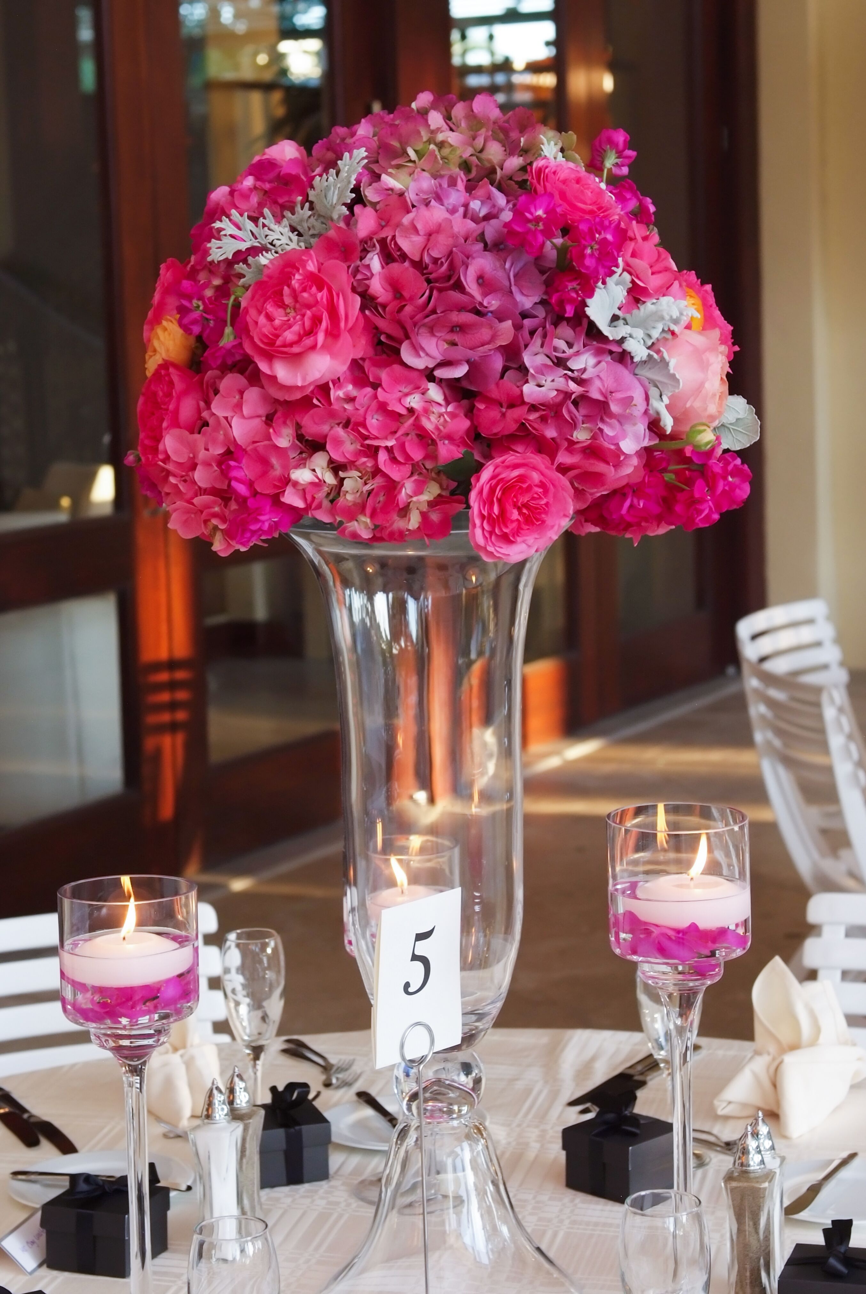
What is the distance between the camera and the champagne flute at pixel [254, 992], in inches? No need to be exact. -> 83
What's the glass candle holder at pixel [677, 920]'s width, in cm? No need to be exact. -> 10
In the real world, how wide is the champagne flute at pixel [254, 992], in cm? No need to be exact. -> 5
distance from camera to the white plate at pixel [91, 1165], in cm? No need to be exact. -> 202
